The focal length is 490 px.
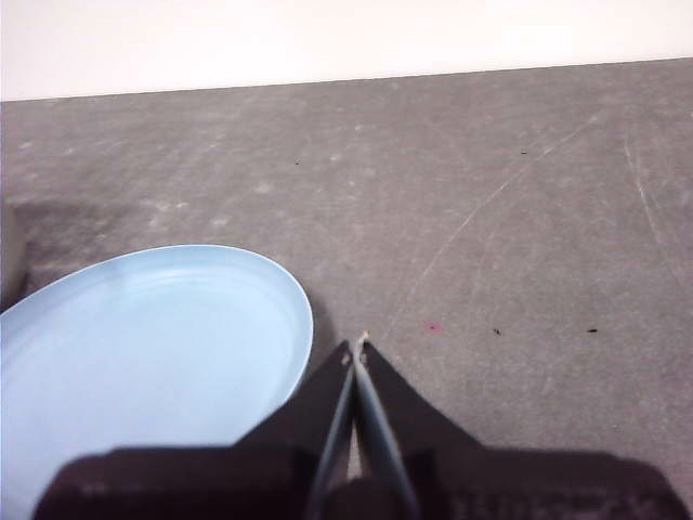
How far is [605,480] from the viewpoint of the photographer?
54 millimetres

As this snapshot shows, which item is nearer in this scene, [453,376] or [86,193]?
[453,376]

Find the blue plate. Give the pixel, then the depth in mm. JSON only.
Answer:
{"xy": [142, 358], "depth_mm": 290}

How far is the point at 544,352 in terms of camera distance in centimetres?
27.0

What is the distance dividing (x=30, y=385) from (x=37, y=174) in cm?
34.4

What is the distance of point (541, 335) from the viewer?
0.28 metres

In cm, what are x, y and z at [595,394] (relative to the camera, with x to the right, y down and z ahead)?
(12.0, 6.8, 24.5)

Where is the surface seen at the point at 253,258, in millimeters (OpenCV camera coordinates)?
(-68, 0, 328)

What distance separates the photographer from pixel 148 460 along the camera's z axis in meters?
0.06

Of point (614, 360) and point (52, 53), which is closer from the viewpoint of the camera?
point (614, 360)

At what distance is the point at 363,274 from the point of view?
13.43 inches

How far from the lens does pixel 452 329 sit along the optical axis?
0.29 m

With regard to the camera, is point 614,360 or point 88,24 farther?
point 88,24

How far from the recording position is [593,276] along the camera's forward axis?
12.40 inches

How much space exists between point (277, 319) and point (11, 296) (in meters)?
0.18

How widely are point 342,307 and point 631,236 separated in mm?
210

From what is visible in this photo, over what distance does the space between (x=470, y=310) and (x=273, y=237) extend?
170 mm

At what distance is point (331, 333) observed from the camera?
0.30m
